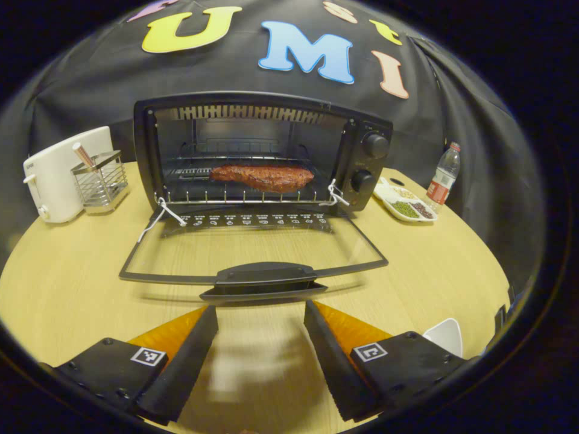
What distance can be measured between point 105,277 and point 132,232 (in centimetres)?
9.7

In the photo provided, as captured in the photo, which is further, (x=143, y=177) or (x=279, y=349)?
(x=143, y=177)

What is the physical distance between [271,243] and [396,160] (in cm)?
76.8

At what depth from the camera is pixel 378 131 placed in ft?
0.774

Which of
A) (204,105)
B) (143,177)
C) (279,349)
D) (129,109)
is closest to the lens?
(279,349)

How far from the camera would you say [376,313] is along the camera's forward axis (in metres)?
0.182

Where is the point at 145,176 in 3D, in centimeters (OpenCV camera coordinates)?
(-19.2, -6.5, 20.2)

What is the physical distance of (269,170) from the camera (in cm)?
23.9

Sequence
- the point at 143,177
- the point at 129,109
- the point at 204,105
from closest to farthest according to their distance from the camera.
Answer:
the point at 204,105, the point at 143,177, the point at 129,109

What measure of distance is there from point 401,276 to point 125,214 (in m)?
0.465

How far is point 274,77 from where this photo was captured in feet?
1.497

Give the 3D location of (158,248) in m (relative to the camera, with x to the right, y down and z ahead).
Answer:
(-0.168, 0.047, 0.207)

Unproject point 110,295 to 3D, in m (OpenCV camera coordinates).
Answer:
(-0.194, 0.102, 0.127)

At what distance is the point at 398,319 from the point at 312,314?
138mm

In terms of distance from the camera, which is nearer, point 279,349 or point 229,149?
point 279,349

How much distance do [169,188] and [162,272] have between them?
0.475ft

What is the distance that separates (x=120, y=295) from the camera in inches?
5.26

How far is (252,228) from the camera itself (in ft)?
0.898

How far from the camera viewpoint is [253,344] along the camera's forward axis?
0.134 m

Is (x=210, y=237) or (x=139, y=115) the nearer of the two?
(x=139, y=115)

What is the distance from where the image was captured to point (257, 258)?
22.6cm

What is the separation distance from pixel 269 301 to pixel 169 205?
0.204 m

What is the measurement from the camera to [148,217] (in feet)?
0.838
